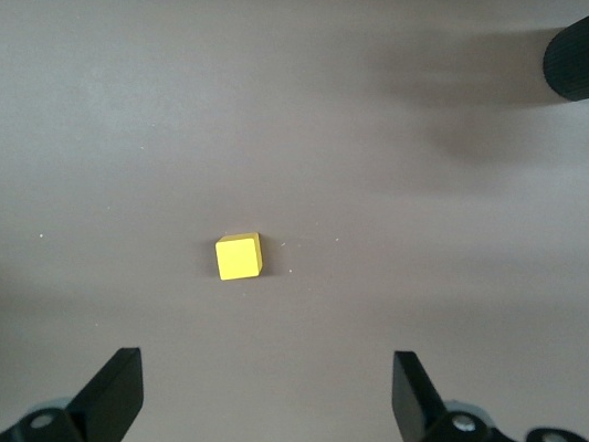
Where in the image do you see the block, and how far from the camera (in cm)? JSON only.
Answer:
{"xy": [238, 258], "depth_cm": 53.9}

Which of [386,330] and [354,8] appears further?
[386,330]

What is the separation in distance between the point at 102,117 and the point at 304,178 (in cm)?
28.5

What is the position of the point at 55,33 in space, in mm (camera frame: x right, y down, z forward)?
(-318, -249, 559)

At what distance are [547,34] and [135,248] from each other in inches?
24.33

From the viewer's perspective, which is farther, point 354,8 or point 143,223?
point 143,223

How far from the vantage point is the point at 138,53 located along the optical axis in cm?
55.9

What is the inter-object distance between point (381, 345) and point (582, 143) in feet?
1.258

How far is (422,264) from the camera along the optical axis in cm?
58.6

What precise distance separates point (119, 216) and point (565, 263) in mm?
615

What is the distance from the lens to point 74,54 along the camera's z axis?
56.2 cm

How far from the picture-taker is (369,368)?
24.07 inches

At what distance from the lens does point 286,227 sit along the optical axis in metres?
0.586

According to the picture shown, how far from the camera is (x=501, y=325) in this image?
59.4 centimetres

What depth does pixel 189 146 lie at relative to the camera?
0.575 m

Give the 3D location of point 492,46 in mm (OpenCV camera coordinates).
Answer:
(256, -226, 540)

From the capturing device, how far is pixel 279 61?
553 mm

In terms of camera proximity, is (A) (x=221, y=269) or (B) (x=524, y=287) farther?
(B) (x=524, y=287)
